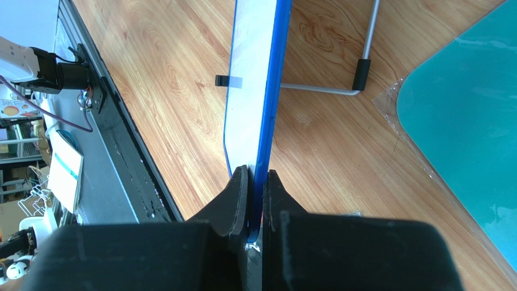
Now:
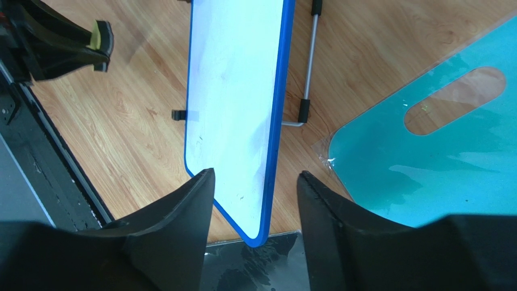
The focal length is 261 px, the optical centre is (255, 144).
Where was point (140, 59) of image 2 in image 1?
[189, 31]
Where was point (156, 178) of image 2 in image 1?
[205, 153]
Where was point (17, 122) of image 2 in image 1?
[105, 111]
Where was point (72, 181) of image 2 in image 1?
[141, 161]
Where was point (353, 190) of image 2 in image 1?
[435, 157]
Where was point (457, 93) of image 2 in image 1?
out of view
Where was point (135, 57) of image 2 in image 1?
[185, 31]
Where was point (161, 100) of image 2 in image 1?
[207, 71]
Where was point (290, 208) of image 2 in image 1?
[346, 184]
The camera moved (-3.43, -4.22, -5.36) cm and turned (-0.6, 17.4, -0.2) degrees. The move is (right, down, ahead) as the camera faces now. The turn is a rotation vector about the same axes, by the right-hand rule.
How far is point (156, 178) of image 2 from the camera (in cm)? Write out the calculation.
Same point in image 1: (205, 153)
Lens distortion: small
With the camera's turn undone = (205, 153) rotated by (0.6, -17.4, 0.2) degrees = (115, 151)
Shift in x = 115 - 156 = -41 px
Pixels from centre = 115 - 255 = -140 px
Depth = (focal length * move right - pixels from centre * move ahead) / shift = (261 * (-3.43) - (-140) * (-5.36)) / (-41) = (-895.23 - 750.4) / (-41) = -1645.63 / (-41) = 40.1 cm
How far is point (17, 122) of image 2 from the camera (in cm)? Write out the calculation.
Same point in image 1: (105, 111)
Lens distortion: small
With the camera's turn undone = (105, 111) rotated by (0.6, -17.4, 0.2) degrees = (-28, 98)
Shift in x = -28 - 17 = -45 px
Pixels from centre = -28 - 255 = -283 px
Depth = (focal length * move right - pixels from centre * move ahead) / shift = (261 * (-3.43) - (-283) * (-5.36)) / (-45) = (-895.23 - 1516.88) / (-45) = -2412.11 / (-45) = 53.6 cm
